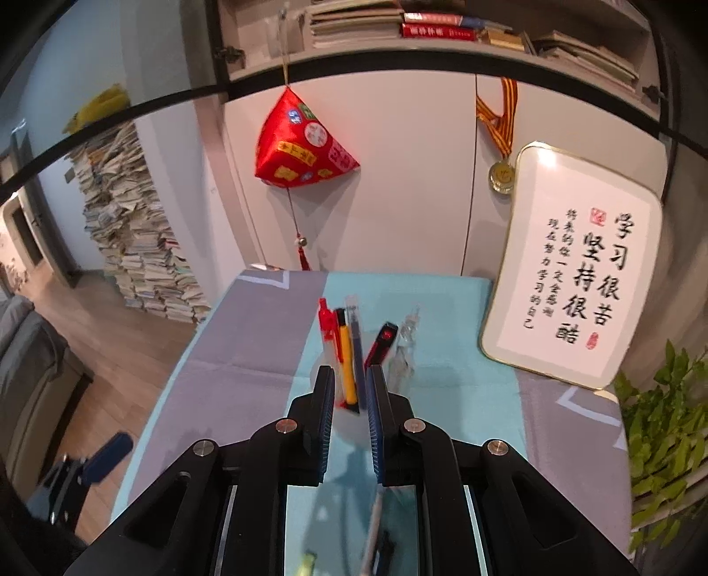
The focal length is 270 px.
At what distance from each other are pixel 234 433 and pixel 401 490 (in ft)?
0.585

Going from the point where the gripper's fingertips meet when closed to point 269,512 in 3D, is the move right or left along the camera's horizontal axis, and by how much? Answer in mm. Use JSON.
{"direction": "left", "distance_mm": 20}

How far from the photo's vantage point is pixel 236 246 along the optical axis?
631 mm

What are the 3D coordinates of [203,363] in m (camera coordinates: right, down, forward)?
(-0.197, 0.081, 0.318)

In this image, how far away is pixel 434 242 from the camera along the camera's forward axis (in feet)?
1.901

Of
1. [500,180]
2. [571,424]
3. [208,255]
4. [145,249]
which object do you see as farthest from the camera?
[145,249]

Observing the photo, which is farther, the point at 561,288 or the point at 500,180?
the point at 500,180

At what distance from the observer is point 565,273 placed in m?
0.215

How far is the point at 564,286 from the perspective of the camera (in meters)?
0.219

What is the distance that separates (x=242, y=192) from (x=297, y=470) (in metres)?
0.660

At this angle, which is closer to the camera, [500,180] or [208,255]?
[500,180]

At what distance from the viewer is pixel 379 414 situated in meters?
0.084

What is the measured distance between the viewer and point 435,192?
19.63 inches

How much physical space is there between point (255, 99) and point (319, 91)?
0.141m

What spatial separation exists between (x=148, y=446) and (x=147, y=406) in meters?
0.878

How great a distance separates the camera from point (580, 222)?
19.2 cm

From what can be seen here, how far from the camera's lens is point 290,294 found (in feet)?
1.321

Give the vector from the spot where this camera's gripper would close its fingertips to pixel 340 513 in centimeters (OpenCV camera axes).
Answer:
(-1.2, 14.8, 5.7)

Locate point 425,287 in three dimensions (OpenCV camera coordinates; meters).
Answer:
(0.107, -0.022, 0.384)

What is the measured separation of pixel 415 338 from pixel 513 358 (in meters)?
0.120

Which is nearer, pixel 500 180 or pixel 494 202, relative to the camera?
pixel 500 180

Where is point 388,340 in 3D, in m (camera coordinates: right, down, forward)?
(0.027, 0.028, 0.197)

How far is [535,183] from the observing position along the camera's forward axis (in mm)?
207

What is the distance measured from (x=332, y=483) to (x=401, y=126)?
0.542 meters

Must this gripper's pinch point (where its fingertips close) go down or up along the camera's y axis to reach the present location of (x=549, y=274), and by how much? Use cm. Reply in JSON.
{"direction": "up", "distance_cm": 6.5}

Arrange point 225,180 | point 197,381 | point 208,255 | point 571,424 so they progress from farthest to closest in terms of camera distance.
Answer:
1. point 208,255
2. point 225,180
3. point 197,381
4. point 571,424

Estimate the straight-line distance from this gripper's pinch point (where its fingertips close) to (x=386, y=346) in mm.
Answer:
75
